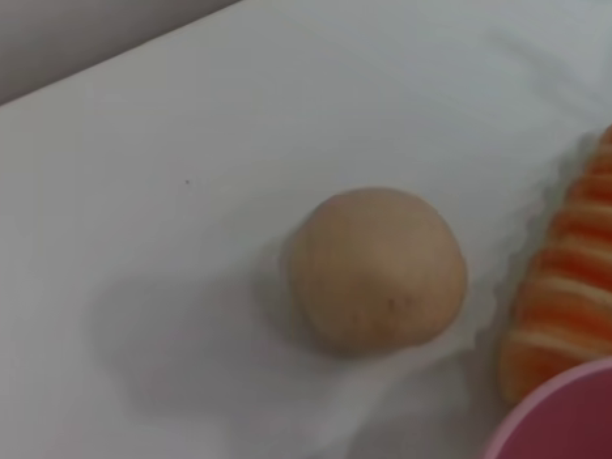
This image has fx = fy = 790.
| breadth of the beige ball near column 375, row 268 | 2.4 inches |
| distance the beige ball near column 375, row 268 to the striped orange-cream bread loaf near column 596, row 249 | 3.0 inches |
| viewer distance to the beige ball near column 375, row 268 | 10.5 inches |
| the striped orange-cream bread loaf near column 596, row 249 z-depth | 10.8 inches |
